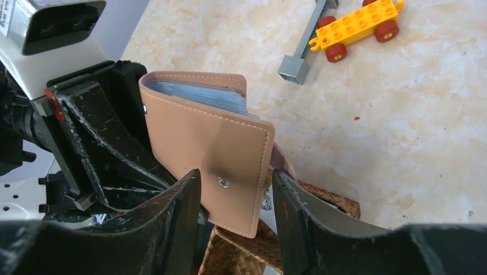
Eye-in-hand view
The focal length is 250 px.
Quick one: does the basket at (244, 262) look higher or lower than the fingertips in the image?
Lower
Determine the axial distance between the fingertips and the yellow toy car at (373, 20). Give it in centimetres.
Around 23.6 centimetres
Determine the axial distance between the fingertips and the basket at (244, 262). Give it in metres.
Around 0.019 metres
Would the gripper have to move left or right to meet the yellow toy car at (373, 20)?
Right
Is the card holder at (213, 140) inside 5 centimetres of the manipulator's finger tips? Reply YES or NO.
YES
